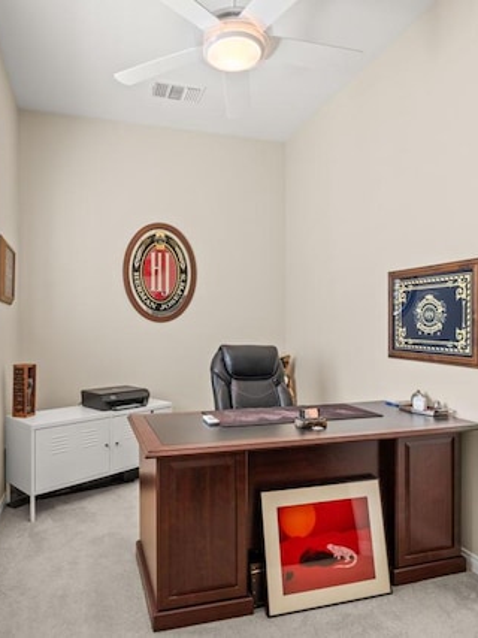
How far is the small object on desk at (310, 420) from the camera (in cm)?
241.2
